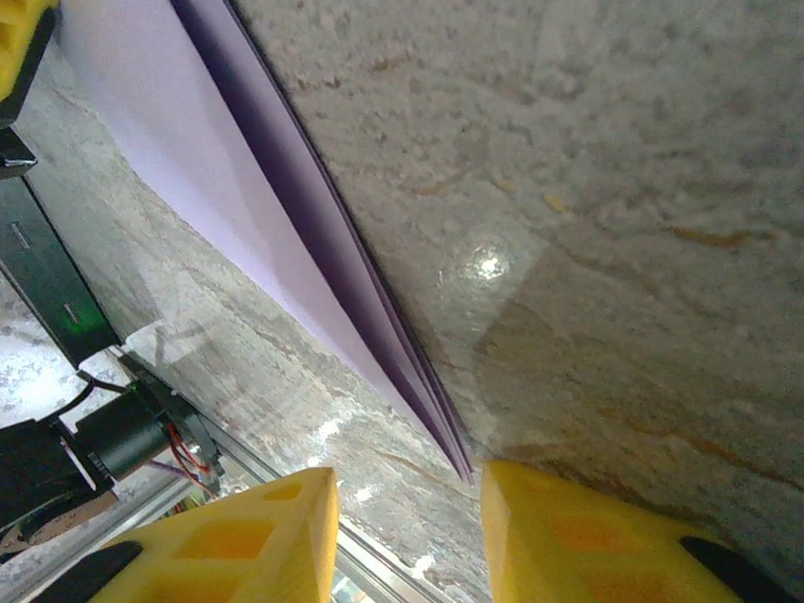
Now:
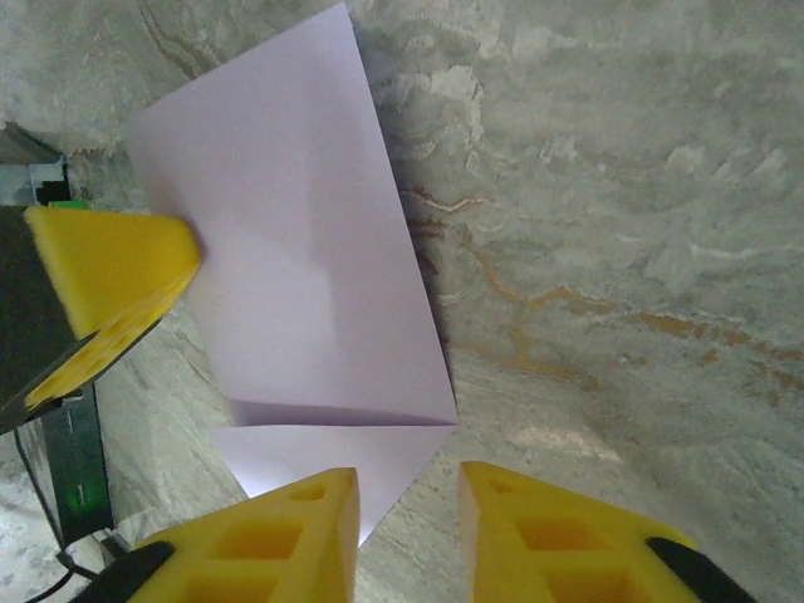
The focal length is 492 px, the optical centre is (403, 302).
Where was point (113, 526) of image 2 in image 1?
[121, 342]
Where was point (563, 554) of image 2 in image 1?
on the gripper
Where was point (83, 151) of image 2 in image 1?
out of view
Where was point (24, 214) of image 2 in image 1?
out of view
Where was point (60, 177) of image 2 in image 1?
out of view
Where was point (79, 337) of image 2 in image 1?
out of view
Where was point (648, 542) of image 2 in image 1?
on the gripper
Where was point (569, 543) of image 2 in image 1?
on the gripper
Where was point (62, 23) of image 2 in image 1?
out of view
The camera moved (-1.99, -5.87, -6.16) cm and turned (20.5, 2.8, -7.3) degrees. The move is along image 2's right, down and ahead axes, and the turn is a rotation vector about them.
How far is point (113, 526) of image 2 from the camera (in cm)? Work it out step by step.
In image 1: (121, 342)
Lens distortion: small
Corrected for the turn = (121, 342) rotated by (-20.5, -2.8, 7.3) degrees = (46, 492)
Disparity in x = 46 - 113 = -67 px
Pixels from centre = 46 - 403 = -357 px
Depth = (focal length * move right - pixels from centre * move ahead) / disparity = (492 * (-1.99) - (-357) * (-6.16)) / (-67) = (-979.08 - 2199.12) / (-67) = -3178.2 / (-67) = 47.4 cm
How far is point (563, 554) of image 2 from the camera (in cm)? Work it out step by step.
In image 1: it moves with the camera, so can't triangulate
Depth by eye ≈ 6.0 cm
